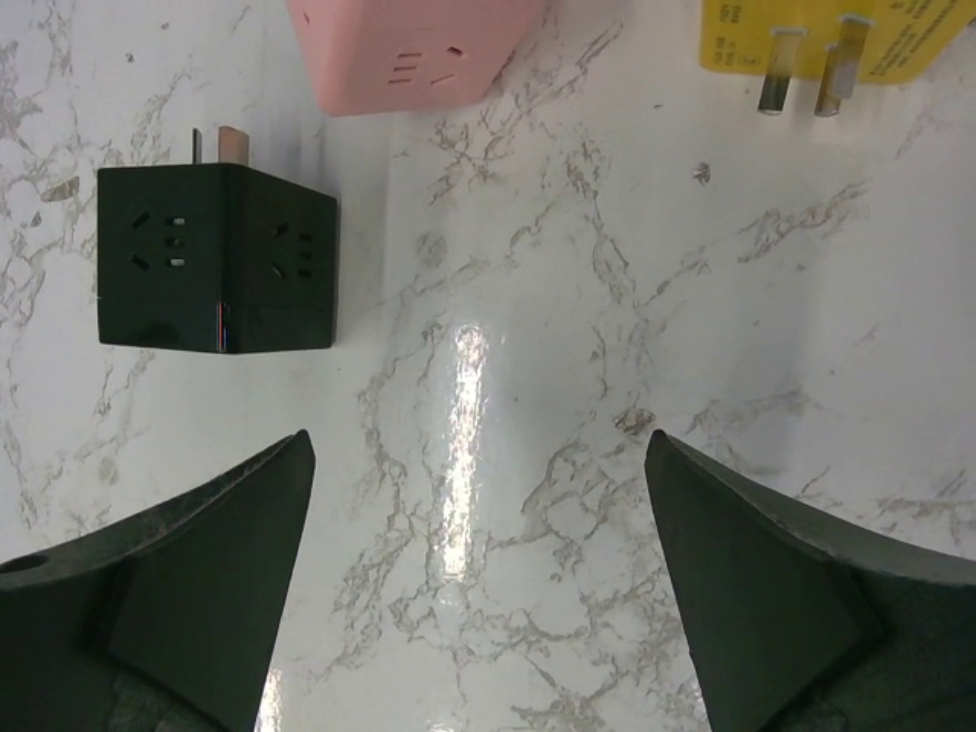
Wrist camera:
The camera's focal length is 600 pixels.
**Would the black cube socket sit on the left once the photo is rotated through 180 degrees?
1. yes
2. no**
2

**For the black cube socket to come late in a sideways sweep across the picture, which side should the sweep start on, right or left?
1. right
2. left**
1

